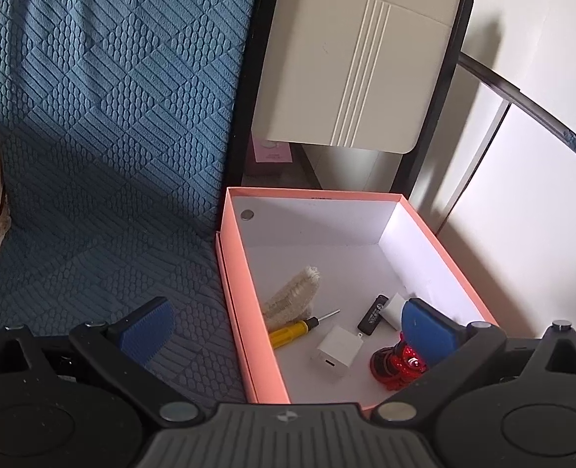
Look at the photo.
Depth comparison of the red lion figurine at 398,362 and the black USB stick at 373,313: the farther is the black USB stick.
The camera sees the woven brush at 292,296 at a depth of 46.4 centimeters.
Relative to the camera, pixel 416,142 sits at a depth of 58.2 centimeters.
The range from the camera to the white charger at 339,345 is 46.6 centimeters.
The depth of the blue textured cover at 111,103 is 42.9 centimeters.
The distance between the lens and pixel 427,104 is 54.1 centimeters.
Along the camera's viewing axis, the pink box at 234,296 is 44.5 centimeters out.
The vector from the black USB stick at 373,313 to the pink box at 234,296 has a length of 21.4 centimeters.
